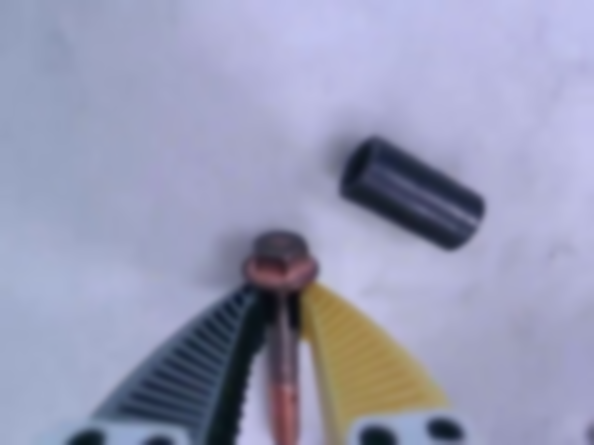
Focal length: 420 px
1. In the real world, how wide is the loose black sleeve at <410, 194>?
~1.8 centimeters
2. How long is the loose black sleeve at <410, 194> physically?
~4.0 centimeters
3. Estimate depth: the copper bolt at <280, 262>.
~11.1 centimeters
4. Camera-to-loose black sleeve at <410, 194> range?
~11.1 centimeters
